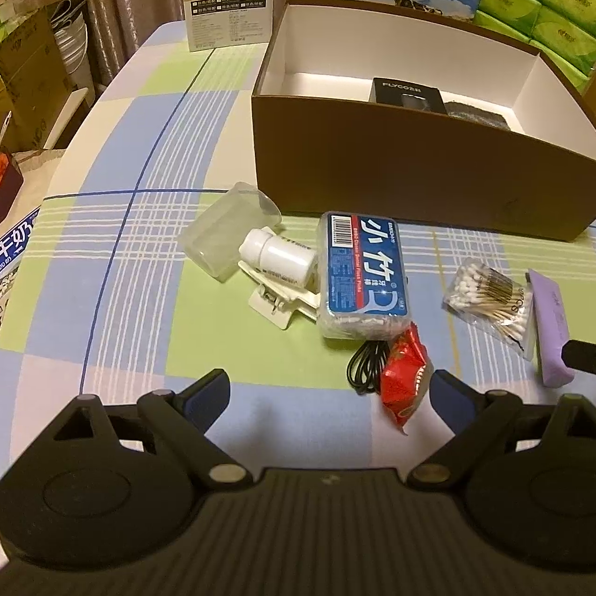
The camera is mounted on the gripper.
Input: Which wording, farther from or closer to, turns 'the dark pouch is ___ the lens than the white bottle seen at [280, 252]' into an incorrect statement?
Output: closer to
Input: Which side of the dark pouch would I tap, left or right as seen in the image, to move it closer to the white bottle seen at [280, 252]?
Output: right
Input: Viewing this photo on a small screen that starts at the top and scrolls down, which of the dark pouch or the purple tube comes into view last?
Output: the purple tube
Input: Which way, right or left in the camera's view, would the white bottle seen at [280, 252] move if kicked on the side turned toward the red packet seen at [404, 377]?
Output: left
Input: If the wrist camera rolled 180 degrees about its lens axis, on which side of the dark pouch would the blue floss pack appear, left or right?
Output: right
